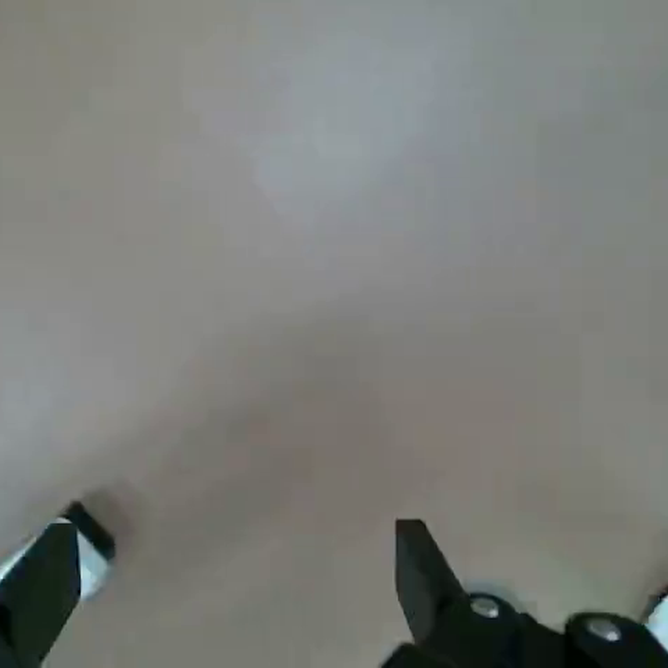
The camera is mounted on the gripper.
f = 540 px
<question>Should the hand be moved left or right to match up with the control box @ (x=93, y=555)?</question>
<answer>Left</answer>
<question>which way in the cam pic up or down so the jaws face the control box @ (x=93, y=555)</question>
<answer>Down</answer>
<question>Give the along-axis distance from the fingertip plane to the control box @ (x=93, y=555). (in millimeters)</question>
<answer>Roughly 358 mm</answer>
